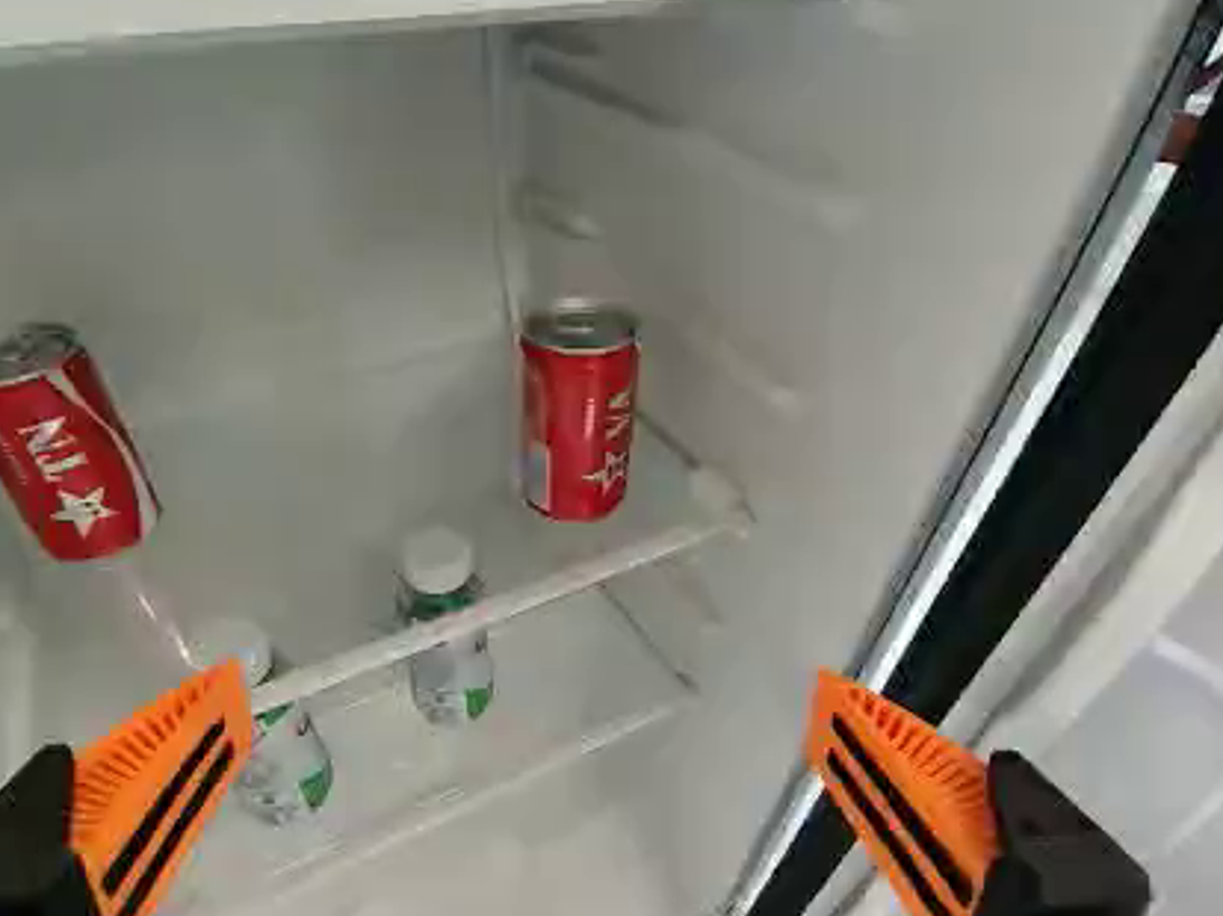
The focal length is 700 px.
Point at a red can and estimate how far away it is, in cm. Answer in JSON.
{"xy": [28, 394], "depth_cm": 29.4}
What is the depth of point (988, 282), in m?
0.23
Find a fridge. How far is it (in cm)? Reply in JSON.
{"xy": [270, 93], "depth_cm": 40.5}
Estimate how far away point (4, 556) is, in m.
0.43
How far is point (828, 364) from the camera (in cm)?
30.5
